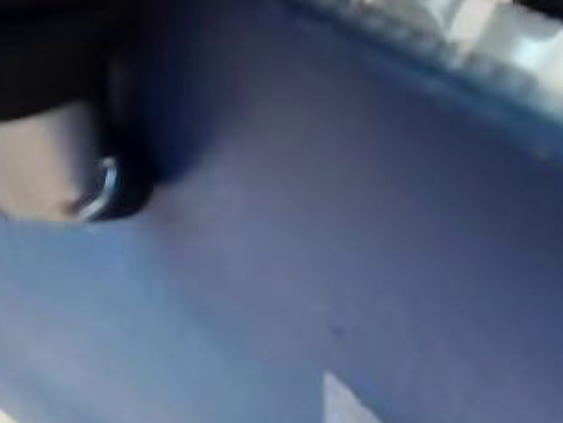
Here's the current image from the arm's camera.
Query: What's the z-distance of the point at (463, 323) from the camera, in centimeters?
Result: Around 7.8 centimeters
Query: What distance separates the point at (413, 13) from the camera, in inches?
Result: Around 2.6 inches
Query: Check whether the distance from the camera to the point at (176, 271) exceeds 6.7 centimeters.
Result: Yes
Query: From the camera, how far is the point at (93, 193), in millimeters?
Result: Around 89 millimeters
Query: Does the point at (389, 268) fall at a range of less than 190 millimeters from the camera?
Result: Yes
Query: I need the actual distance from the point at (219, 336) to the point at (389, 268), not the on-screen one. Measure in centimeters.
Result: Around 4.5 centimeters
